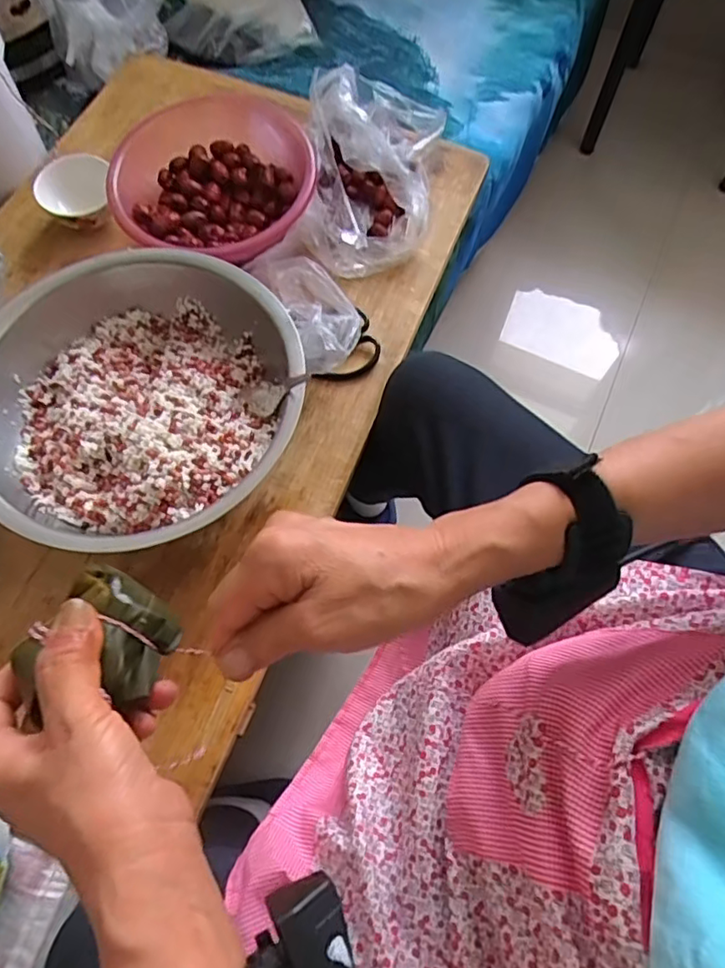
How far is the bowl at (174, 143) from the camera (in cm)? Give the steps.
Endpoints: (107, 178), (316, 178)
True span ≈ 24.4 cm
Span in the image = 316 - 107 = 209 px
Focal length ≈ 590 px
Distance = focal length × true span / span in the image = 590 × 24.4 / 209 = 68.9 cm
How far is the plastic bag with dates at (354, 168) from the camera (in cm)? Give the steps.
Endpoints: (382, 83), (346, 279)
True span ≈ 23.3 cm
Span in the image = √((382 - 346)² + (279 - 83)²) = 199 px
Distance = focal length × true span / span in the image = 590 × 23.3 / 199 = 69.1 cm
